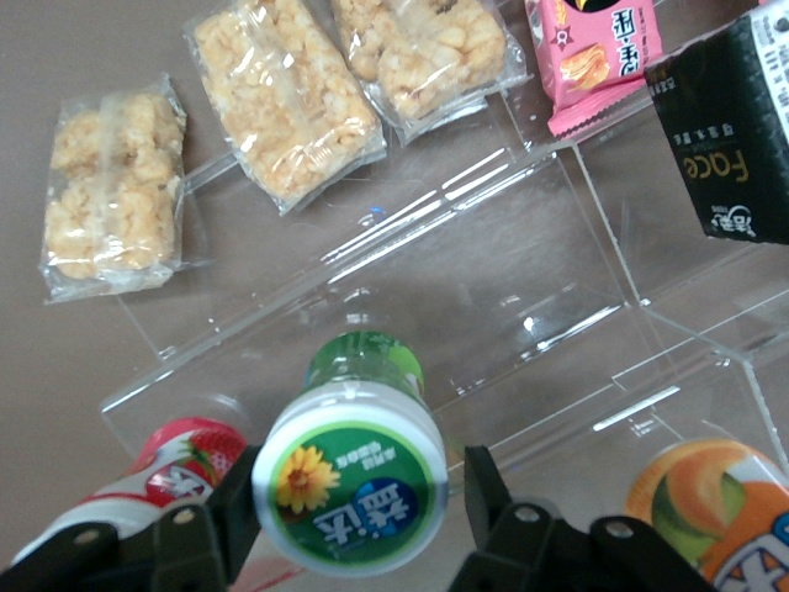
Q: Find the green gum. Give the pixel, then the depth in metres.
A: <351, 474>, 0.129 metres
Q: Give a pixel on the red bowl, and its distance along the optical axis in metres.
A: Not found.
